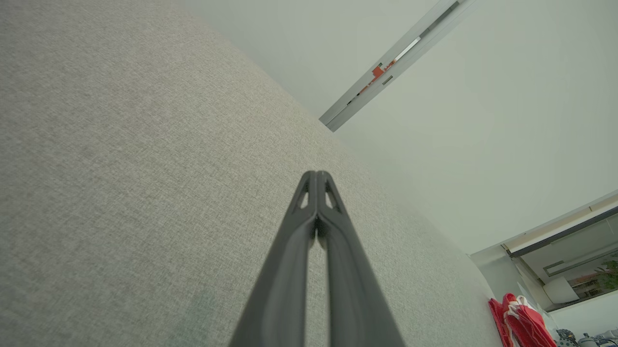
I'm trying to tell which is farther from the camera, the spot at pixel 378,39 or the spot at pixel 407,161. the spot at pixel 407,161
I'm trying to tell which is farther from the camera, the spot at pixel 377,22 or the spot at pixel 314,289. the spot at pixel 377,22
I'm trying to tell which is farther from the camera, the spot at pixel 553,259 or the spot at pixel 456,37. the spot at pixel 553,259
